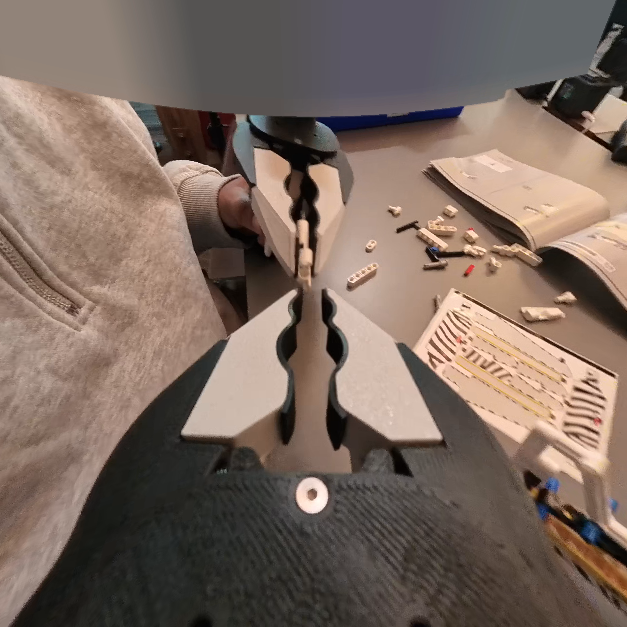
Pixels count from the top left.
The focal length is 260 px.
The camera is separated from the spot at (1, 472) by 116 millimeters.
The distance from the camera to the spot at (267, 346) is 91 millimeters.
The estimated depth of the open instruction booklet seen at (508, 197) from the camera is 322 millimeters.
